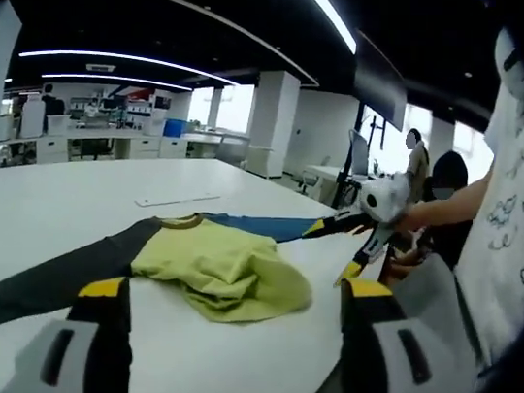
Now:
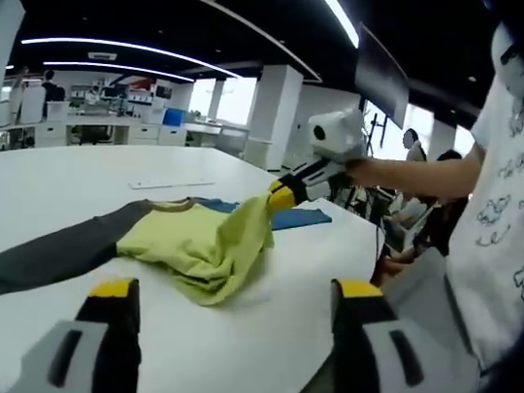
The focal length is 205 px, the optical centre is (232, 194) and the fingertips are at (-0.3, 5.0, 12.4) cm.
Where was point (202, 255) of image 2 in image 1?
[214, 273]
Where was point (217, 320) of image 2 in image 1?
[230, 336]
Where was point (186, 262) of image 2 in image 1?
[201, 280]
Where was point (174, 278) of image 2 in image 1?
[187, 295]
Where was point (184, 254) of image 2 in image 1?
[197, 272]
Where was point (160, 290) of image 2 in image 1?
[174, 307]
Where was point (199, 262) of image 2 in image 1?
[212, 280]
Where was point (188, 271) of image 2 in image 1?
[203, 288]
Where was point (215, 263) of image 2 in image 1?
[228, 280]
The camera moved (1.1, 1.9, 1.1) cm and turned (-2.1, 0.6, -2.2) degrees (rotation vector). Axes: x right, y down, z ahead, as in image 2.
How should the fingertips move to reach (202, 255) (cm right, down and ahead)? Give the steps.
In image 1: (214, 273)
Lens distortion: small
With the camera's turn undone = (214, 273) rotated by (2.1, -0.6, 2.2) degrees = (209, 264)
Parallax in y = 264 - 255 = 9 px, too small to triangulate
Estimated depth ≈ 29.8 cm
Right of the camera ≈ -4.6 cm
Down from the camera ≈ 9.2 cm
From the fingertips = (right, down, depth) - fingertips = (-4.6, 9.2, 29.8) - (-0.3, 5.0, 12.4) = (-4.3, 4.2, 17.4) cm
Would the fingertips close on that exact spot? no
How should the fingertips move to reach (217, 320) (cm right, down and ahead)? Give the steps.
In image 1: (230, 336)
Lens distortion: too large to triangulate
Estimated depth ≈ 22.8 cm
Right of the camera ≈ -1.9 cm
Down from the camera ≈ 16.3 cm
From the fingertips = (right, down, depth) - fingertips = (-1.9, 16.3, 22.8) - (-0.3, 5.0, 12.4) = (-1.6, 11.3, 10.4) cm
Would the fingertips close on that exact spot? no
